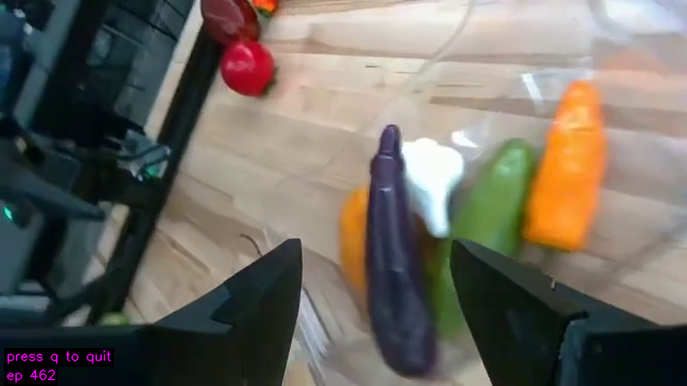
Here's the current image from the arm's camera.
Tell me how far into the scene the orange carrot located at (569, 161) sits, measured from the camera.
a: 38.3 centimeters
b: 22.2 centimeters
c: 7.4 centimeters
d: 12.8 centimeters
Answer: b
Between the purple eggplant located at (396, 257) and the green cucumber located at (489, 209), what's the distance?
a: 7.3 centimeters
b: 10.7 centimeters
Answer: a
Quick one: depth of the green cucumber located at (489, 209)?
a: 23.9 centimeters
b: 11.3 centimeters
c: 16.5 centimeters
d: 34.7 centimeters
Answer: a
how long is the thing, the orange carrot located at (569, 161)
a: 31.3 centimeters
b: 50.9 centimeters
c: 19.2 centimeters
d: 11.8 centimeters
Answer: d
